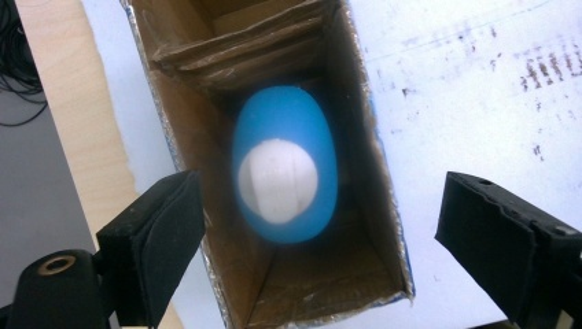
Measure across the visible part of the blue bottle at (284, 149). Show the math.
Real span ≈ 8.1 cm
Endpoints: (284, 87), (284, 243)
Span in the image = 243 − 87 = 156 px
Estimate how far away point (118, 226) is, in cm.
6.5
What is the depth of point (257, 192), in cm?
11.4
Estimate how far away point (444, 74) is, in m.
0.299
